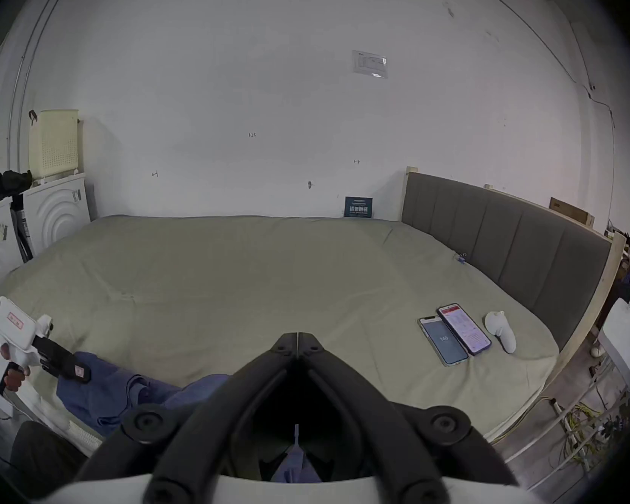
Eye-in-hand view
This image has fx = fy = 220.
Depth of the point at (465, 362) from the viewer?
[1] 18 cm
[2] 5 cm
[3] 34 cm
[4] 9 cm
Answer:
3
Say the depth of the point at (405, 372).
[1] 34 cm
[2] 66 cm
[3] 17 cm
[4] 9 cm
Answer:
1
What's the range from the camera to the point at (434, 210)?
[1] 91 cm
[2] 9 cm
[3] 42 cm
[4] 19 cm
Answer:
1
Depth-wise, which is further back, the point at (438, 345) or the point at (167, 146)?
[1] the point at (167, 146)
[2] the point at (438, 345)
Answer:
1
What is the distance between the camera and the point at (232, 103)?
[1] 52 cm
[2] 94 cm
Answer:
2
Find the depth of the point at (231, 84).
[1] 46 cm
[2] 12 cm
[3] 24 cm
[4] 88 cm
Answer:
4
